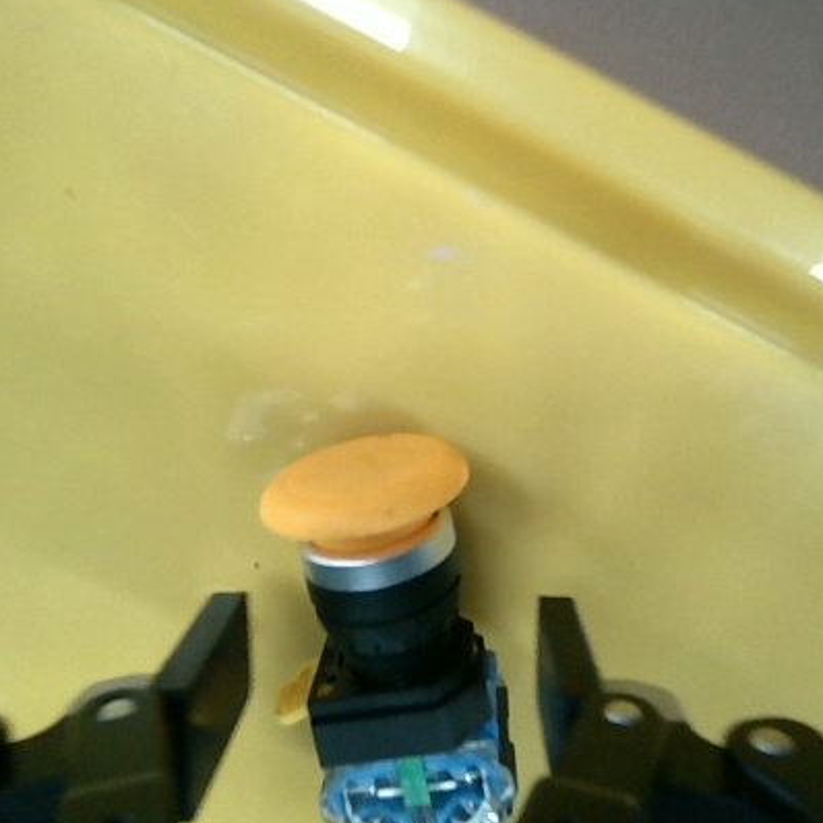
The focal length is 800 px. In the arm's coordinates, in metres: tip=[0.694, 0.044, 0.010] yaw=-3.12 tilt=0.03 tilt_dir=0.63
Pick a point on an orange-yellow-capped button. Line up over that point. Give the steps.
Orange-yellow-capped button: pixel (373, 540)
Spot straight below the gripper: (397, 635)
Gap right in the picture ≈ -0.002 m
Gap up in the picture ≈ 0.026 m
Picture right, in the arm's axes = (cos(yaw), sin(yaw)) = (cos(-3.12), sin(-3.12)) = (-1.000, -0.022)
Picture up, in the arm's axes = (-sin(yaw), cos(yaw)) = (0.022, -1.000)
Move = gap right × picture right + gap up × picture up = -0.002 × (-1.000, -0.022) + 0.026 × (0.022, -1.000) = (0.003, -0.026) m
Goal = tip + move = (0.694, 0.044) + (0.003, -0.026) = (0.697, 0.018) m
Length of the move = √(0.003² + (-0.026)²) = 0.026 m
Lined up before moving (within 0.02 m)? 0.026 ≥ 0.02, so no
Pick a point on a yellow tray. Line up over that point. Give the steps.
Yellow tray: pixel (94, 259)
Spot straight below the gripper: (397, 635)
Gap right in the picture ≈ -0.062 m
Gap up in the picture ≈ 0.076 m
Picture right, in the arm's axes = (cos(yaw), sin(yaw)) = (cos(-3.12), sin(-3.12)) = (-1.000, -0.022)
Picture up, in the arm's axes = (-sin(yaw), cos(yaw)) = (0.022, -1.000)
Move = gap right × picture right + gap up × picture up = -0.062 × (-1.000, -0.022) + 0.076 × (0.022, -1.000) = (0.064, -0.075) m
Goal = tip + move = (0.694, 0.044) + (0.064, -0.075) = (0.758, -0.031) m
Length of the move = √(0.064² + (-0.075)²) = 0.099 m
Lined up before moving (within 0.02 m)? 0.099 ≥ 0.02, so no
